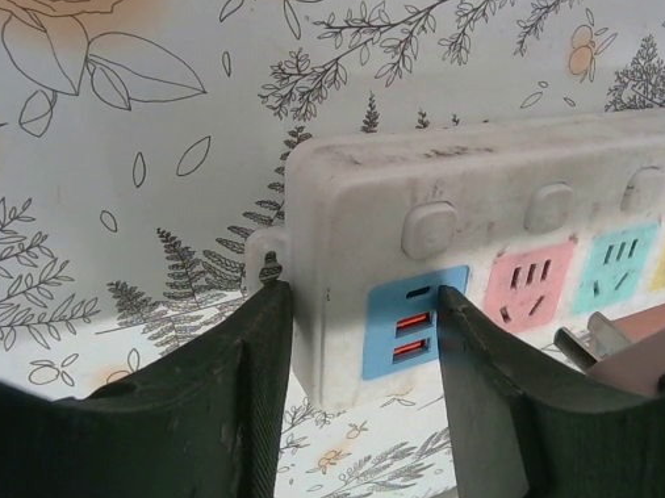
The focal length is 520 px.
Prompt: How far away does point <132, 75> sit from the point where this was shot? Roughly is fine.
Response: approx. 12cm

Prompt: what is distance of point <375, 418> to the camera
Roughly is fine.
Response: approx. 22cm

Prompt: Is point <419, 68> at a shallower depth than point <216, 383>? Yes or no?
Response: no

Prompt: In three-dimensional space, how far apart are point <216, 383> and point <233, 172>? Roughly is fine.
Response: approx. 7cm

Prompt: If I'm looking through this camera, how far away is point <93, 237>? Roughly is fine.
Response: approx. 13cm

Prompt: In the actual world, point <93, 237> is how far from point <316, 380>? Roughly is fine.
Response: approx. 7cm

